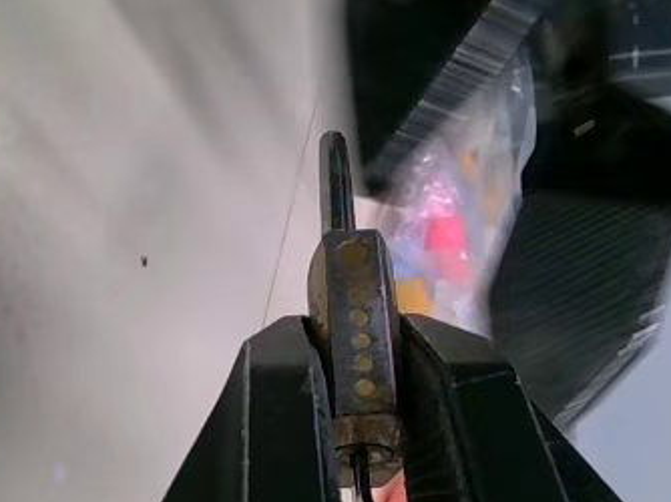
1. what depth is the spot at [475, 35] at
That's 10.8 cm.
2. depth check: the spot at [362, 490] beyond the spot at [513, 490]?
Yes
3. How much distance lies between the spot at [362, 490] and the spot at [254, 338], point to point?
About 2.1 cm.
4. What's the z-distance of the spot at [428, 374] from the camera?
Its depth is about 8.1 cm.
